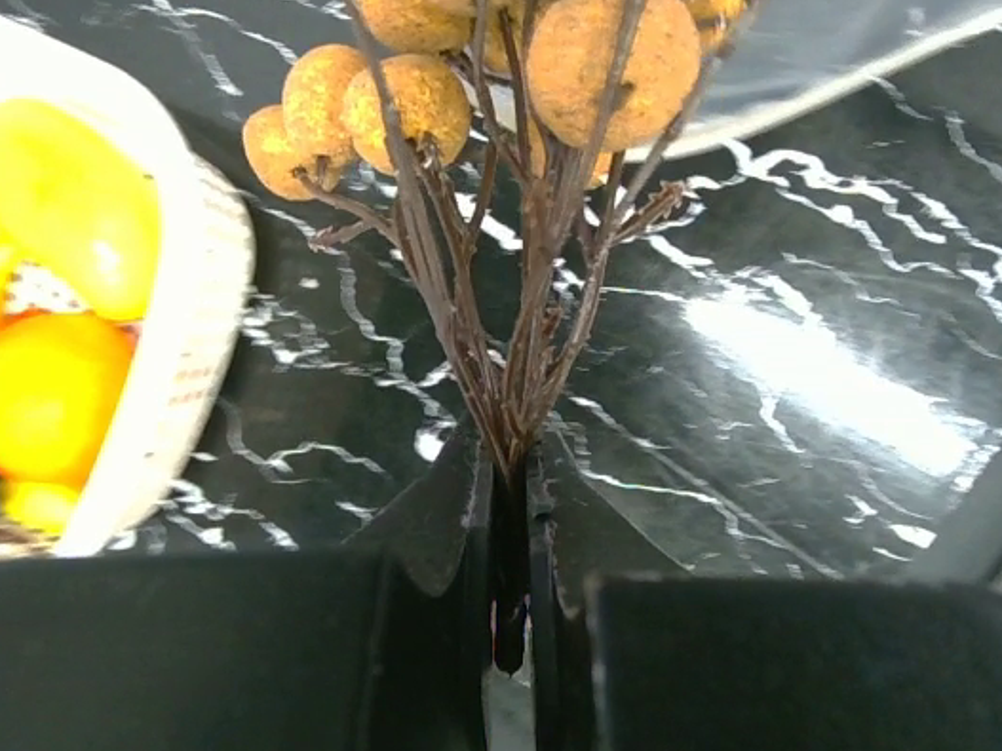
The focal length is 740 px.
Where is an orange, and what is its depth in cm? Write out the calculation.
Location: (48, 379)
Endpoints: (11, 476), (71, 314)
Span in pixels = sqrt((71 - 11)^2 + (476 - 314)^2) = 173 px
True span ≈ 7.2 cm
Depth = focal length * true span / span in pixels = 740 * 7.2 / 173 = 30.8 cm
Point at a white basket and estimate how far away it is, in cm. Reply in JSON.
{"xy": [156, 411], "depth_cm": 27.8}
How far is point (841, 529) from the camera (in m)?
0.309
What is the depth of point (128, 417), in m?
0.275
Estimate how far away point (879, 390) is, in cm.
30.6
